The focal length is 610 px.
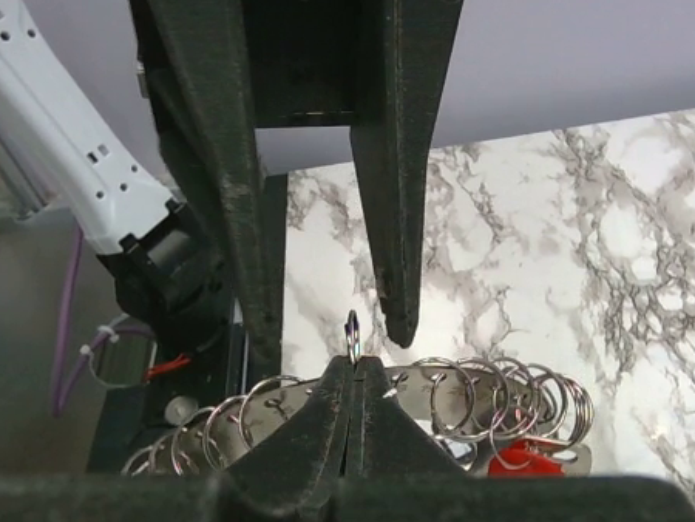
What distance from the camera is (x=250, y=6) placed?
0.152 meters

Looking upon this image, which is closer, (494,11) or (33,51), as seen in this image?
(33,51)

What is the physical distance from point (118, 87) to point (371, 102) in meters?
0.665

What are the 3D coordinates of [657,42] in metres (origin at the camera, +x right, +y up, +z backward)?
(0.370, 0.261, -0.711)

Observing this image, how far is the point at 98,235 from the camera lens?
47.2 centimetres

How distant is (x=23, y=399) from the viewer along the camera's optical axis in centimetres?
57.8

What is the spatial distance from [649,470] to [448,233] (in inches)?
12.08

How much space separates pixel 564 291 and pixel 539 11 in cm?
33.3

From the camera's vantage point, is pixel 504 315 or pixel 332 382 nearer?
pixel 332 382

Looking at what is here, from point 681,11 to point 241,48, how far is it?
73.9cm

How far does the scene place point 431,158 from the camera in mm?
746

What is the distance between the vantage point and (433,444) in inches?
3.46

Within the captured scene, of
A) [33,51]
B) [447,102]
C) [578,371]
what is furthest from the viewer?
[447,102]

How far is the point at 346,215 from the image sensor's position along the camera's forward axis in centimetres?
69.5

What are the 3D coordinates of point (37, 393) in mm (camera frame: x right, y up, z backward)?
(-292, -125, -581)

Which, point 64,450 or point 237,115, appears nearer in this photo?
point 237,115

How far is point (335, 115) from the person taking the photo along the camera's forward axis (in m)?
0.181

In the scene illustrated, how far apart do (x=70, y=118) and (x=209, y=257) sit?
0.480 ft

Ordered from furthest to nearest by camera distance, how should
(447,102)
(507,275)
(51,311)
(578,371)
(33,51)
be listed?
(447,102)
(51,311)
(507,275)
(578,371)
(33,51)

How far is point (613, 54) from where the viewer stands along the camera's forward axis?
2.367 feet

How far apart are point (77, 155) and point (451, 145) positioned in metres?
0.485

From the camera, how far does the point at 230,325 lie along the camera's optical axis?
0.590 m

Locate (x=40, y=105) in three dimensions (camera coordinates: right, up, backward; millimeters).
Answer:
(-211, 107, -433)
